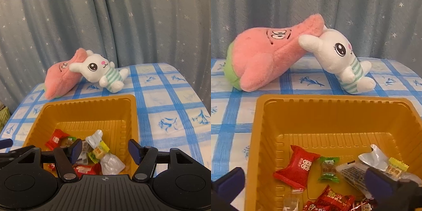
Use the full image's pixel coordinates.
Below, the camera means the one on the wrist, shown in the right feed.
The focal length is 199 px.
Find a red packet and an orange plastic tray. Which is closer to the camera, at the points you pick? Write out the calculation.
Red packet: pixel (297, 167), depth: about 26.4 cm
Orange plastic tray: pixel (335, 115), depth: about 32.8 cm
Comparison: 26.4 < 32.8
Closer to the camera: red packet
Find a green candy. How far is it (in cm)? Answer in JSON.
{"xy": [329, 168], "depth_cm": 27.6}
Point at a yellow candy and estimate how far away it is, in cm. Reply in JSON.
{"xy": [396, 168], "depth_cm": 25.5}
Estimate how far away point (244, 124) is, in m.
0.352
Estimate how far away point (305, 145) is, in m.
0.323
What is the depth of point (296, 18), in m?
0.526
